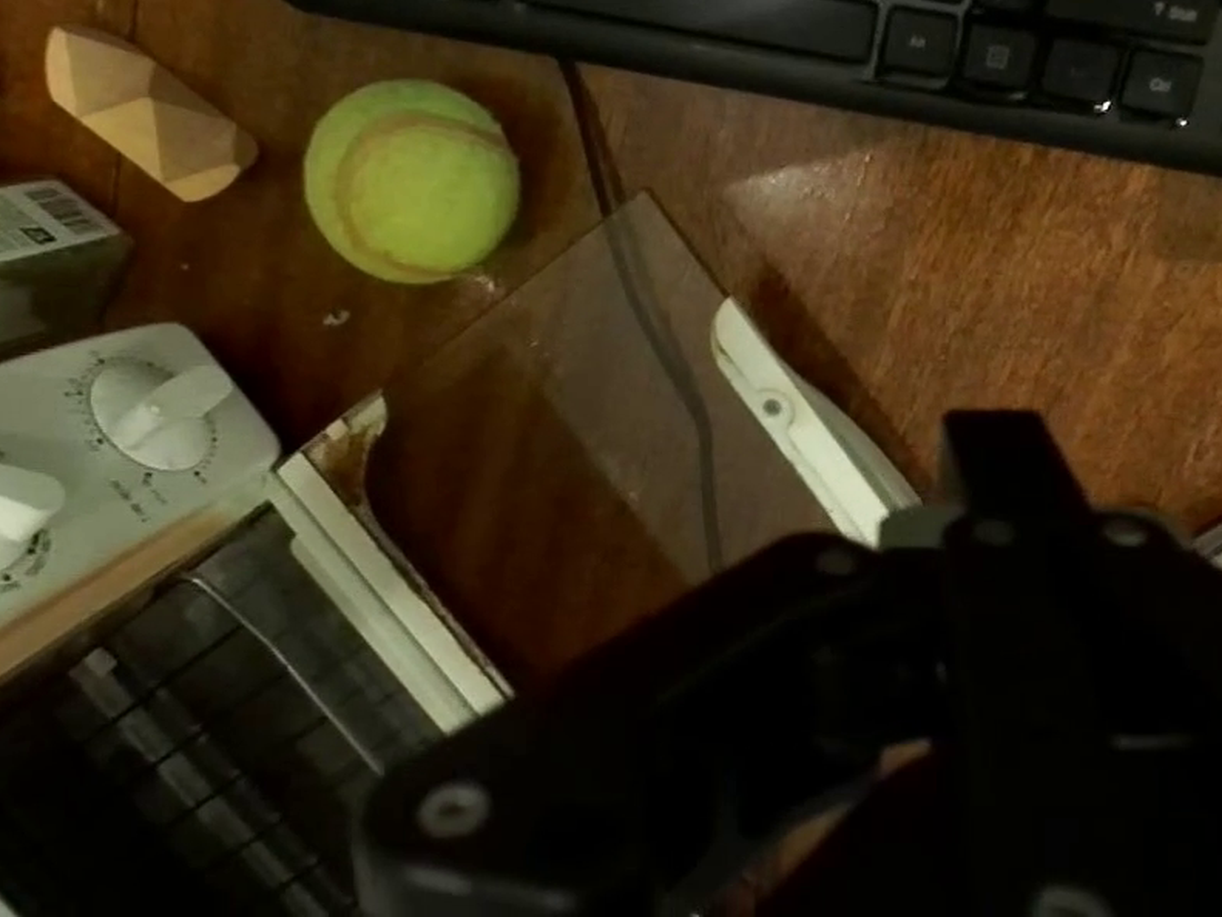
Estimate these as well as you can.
grip width for the tennis ball located at (412, 165) = 6 centimeters
